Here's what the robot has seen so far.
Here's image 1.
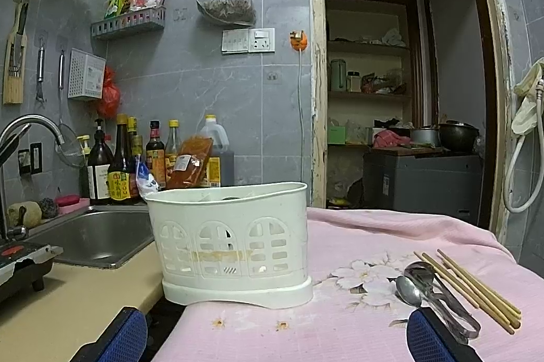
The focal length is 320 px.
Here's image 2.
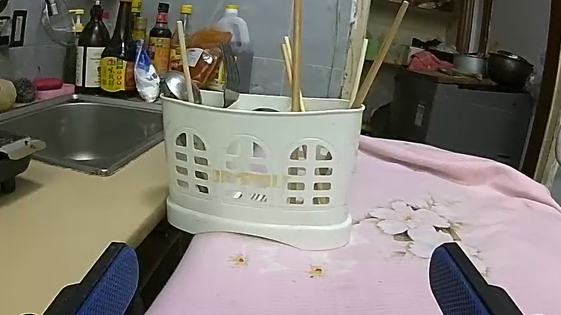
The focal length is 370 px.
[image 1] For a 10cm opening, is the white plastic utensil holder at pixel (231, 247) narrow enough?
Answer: no
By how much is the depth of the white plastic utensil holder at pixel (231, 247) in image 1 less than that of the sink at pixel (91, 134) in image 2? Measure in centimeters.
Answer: 46.0
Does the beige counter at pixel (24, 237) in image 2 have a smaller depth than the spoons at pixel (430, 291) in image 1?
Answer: yes
